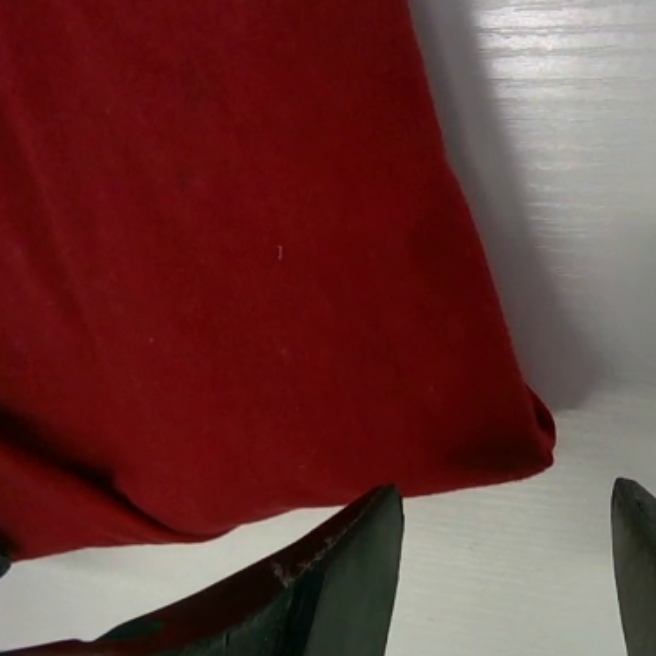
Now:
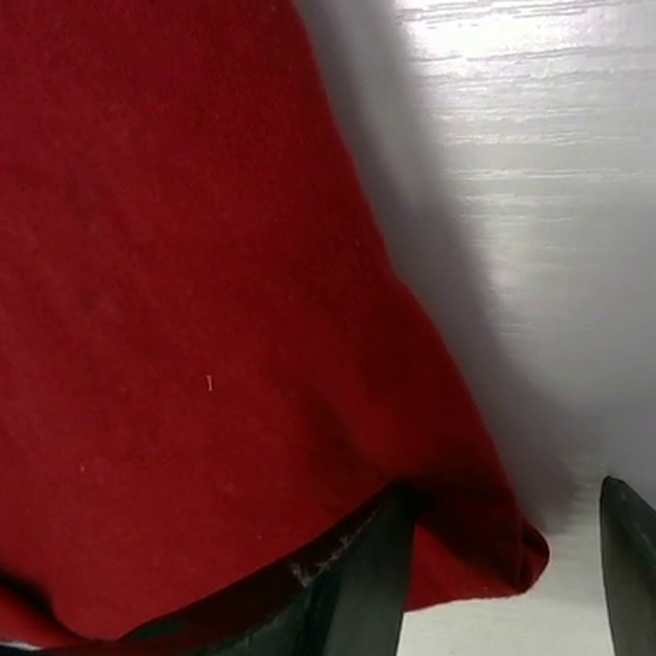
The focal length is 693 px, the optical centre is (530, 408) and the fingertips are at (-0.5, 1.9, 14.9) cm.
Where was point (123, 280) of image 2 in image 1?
[217, 157]
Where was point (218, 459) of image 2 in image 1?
[279, 326]
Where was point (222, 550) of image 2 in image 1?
[266, 413]
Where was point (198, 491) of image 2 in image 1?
[255, 356]
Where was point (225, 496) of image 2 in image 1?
[279, 361]
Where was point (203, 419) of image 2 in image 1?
[269, 287]
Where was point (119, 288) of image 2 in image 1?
[213, 165]
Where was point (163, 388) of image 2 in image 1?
[237, 258]
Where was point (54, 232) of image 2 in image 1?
[164, 116]
